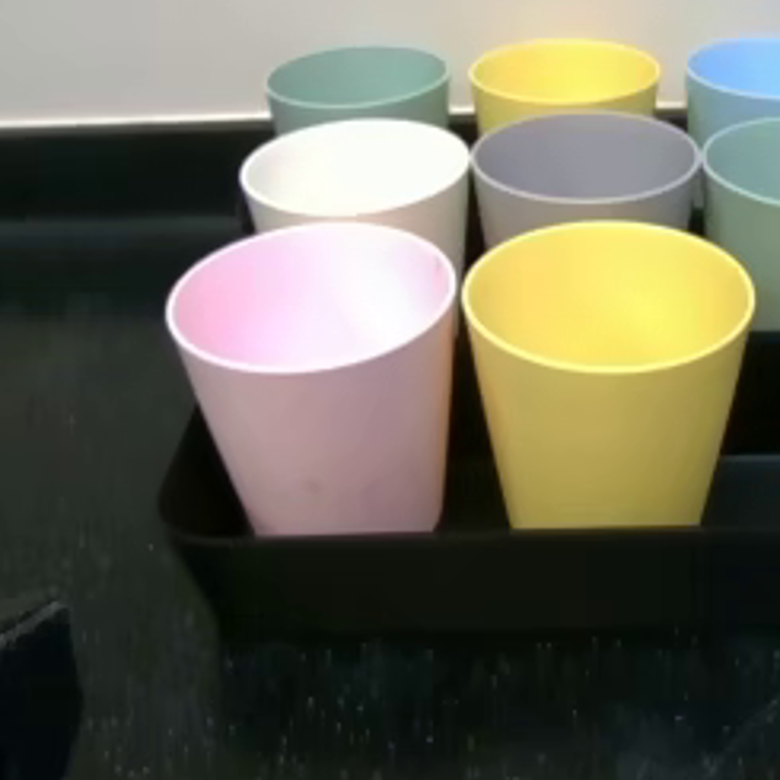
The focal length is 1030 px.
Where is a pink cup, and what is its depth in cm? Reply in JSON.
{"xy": [313, 313], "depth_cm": 33.0}
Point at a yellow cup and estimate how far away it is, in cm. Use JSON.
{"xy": [609, 304], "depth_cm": 33.8}
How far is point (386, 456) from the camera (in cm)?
29.2
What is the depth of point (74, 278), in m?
0.502
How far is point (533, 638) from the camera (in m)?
0.305
